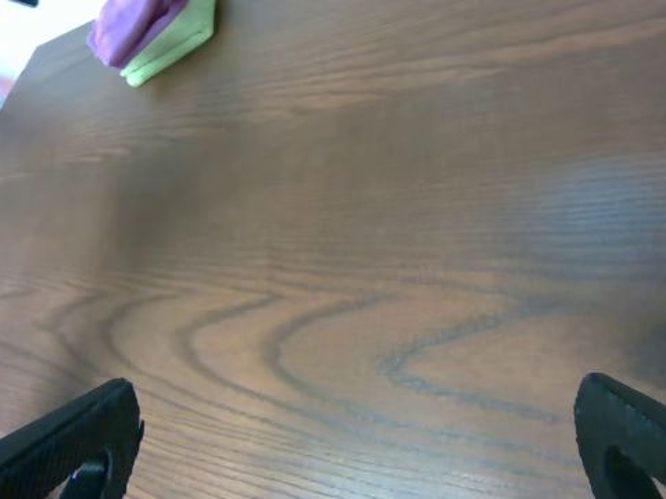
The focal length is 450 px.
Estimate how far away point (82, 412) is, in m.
0.079
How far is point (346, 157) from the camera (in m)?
0.375
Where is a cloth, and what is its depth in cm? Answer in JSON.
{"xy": [147, 32], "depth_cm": 58.9}
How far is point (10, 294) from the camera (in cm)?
55.4
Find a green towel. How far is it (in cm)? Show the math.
Location: (188, 32)
Endpoints: (161, 31), (185, 54)
Apparent span = sqrt((185 - 161)**2 + (54 - 31)**2) = 33 px
Real span ~ 4.1 cm
Depth = focal length * real span / apparent span = 450 * 4.1 / 33 = 55.9 cm
